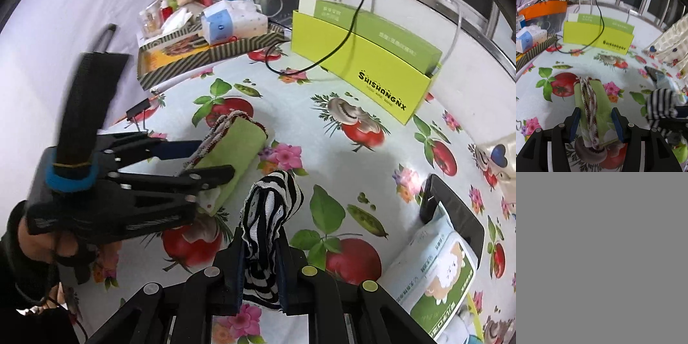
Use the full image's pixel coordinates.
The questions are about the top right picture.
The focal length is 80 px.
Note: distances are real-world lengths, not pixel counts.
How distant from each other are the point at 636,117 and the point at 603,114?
9.1 centimetres

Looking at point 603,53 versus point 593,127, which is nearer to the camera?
point 593,127

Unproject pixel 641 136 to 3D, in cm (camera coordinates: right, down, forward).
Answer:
(4.2, 5.0, 6.3)

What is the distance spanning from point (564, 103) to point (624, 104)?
0.12 metres

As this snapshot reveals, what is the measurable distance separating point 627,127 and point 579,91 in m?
0.09

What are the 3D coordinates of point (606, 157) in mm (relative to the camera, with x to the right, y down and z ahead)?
(10, 115, 94)

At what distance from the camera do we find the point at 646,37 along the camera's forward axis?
1.241ft

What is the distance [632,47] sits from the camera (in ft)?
1.38

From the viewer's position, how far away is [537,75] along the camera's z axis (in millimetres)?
153

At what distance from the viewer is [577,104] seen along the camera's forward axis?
0.391 feet

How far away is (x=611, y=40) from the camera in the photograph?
0.899ft

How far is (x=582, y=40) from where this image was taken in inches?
10.77

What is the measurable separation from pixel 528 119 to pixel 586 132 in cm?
11.2

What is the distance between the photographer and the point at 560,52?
0.23 m

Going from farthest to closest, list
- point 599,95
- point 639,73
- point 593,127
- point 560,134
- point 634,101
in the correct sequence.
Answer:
1. point 639,73
2. point 634,101
3. point 599,95
4. point 593,127
5. point 560,134

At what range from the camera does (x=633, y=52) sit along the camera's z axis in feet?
1.26

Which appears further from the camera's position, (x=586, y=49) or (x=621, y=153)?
(x=586, y=49)
